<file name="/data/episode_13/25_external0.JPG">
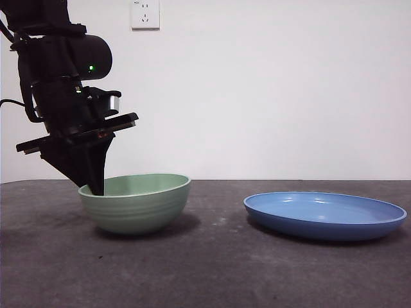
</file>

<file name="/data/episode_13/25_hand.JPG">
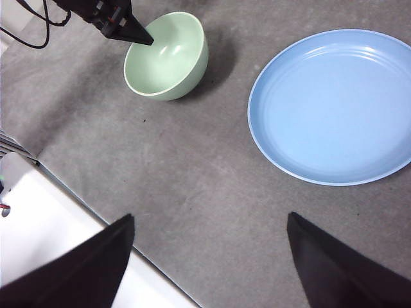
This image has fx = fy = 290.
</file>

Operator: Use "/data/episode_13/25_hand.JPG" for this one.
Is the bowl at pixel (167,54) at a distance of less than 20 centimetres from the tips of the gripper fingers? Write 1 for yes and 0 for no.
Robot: 0
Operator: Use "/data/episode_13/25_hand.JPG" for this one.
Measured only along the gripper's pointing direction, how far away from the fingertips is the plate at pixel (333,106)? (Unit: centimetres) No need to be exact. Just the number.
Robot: 24
